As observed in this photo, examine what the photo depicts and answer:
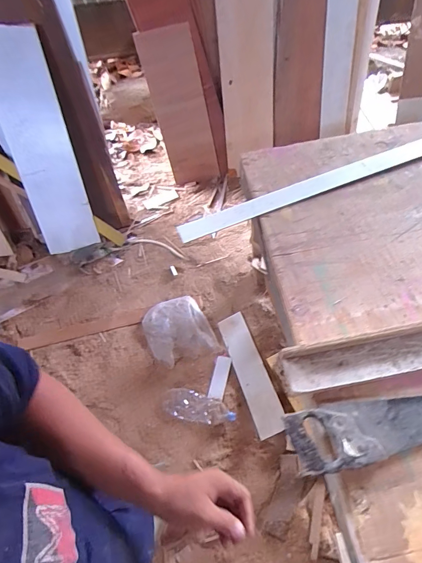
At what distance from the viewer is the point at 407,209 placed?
0.967 metres

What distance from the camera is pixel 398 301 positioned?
0.812 m

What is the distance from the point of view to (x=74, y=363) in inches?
67.20

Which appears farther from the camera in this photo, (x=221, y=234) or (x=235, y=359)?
(x=221, y=234)

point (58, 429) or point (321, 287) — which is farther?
point (321, 287)

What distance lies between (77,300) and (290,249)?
54.81 inches

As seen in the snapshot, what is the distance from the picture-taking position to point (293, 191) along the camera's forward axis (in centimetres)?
104.3

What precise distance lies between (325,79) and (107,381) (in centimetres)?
209.2

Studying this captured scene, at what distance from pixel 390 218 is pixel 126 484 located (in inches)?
36.29

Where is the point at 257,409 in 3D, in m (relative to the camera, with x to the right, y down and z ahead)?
(0.202, 0.555, 1.453)

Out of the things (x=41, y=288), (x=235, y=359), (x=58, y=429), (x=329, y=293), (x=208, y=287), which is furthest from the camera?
(x=41, y=288)

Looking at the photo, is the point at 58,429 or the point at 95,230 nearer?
the point at 58,429

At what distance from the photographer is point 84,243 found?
2.188 meters

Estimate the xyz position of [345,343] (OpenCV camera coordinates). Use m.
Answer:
(0.299, 0.139, 0.742)

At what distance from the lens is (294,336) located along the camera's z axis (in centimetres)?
80.8

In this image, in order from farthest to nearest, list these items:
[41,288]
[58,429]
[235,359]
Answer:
1. [41,288]
2. [235,359]
3. [58,429]

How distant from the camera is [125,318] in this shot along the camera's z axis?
1.825 meters

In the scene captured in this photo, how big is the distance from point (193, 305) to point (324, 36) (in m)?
1.677

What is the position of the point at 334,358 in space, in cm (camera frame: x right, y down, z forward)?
(27.1, 16.9, 73.2)

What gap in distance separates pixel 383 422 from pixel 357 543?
0.216 meters

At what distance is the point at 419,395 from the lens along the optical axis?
0.683m

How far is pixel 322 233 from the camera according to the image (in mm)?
948

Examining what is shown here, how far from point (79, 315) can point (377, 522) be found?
1.649 metres
